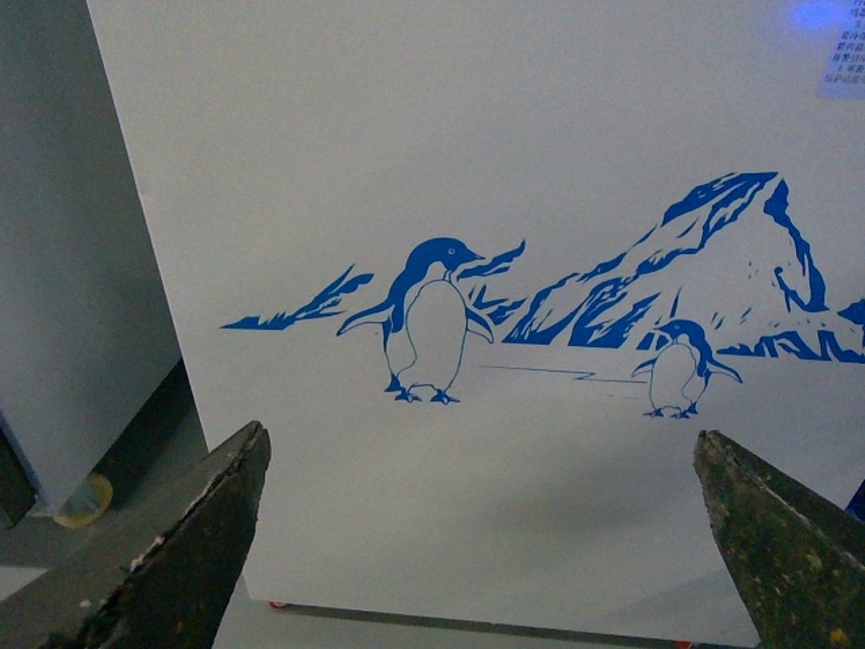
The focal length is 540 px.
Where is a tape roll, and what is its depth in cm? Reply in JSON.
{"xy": [84, 502], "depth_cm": 65.4}
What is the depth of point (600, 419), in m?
0.396
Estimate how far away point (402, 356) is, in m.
0.383
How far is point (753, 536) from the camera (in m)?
0.084
